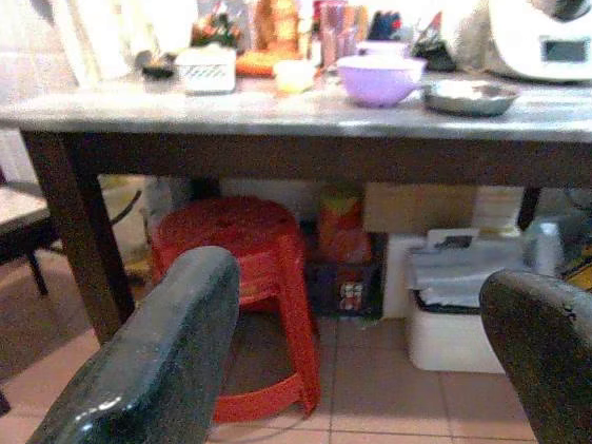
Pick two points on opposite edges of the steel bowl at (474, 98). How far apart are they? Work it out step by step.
Real size ≈ 12.6 cm
Edges: (425, 98), (515, 98)
Size in pixels = 515 − 425 = 90 px
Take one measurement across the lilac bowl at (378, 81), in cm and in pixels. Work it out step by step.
Real size ≈ 11.6 cm
Edges: (342, 81), (418, 81)
Size in pixels = 418 − 342 = 76 px
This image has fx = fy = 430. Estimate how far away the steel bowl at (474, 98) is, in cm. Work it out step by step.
Depth = focal length × real size / size in pixels = 430 × 12.6 / 90 = 60.2 cm
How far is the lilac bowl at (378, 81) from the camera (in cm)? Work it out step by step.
Depth = focal length × real size / size in pixels = 430 × 11.6 / 76 = 65.6 cm
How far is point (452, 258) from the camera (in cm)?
111.1
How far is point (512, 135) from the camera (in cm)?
57.3
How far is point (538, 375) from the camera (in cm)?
8.1
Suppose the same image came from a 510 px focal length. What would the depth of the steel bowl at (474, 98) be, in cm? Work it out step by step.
Depth = focal length × real size / size in pixels = 510 × 12.6 / 90 = 71.4 cm
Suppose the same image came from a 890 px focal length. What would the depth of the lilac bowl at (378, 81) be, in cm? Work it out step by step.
Depth = focal length × real size / size in pixels = 890 × 11.6 / 76 = 135.8 cm
